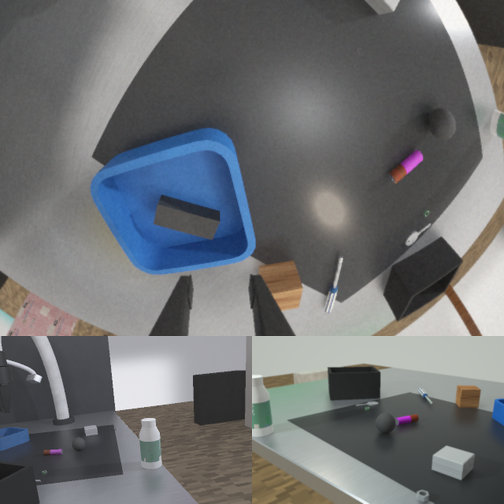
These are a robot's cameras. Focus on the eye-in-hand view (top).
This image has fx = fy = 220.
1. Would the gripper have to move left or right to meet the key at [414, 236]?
right
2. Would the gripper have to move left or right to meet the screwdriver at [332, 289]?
right
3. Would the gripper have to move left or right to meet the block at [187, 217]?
left
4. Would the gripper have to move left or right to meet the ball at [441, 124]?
right
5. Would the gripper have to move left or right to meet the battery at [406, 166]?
right
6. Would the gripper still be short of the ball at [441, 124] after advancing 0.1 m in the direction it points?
nope
